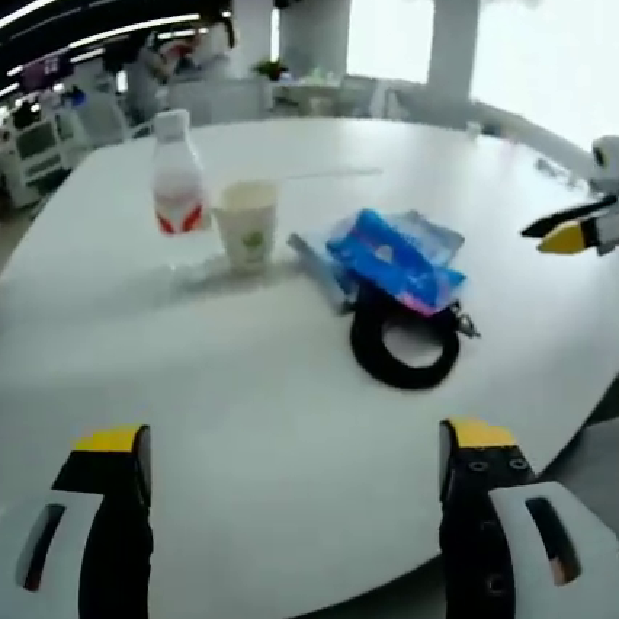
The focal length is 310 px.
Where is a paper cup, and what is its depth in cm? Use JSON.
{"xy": [244, 214], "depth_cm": 28.1}
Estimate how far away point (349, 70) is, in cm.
334.7
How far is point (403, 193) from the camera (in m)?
0.513
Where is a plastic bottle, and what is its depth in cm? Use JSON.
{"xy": [179, 192], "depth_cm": 25.3}
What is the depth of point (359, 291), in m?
0.286
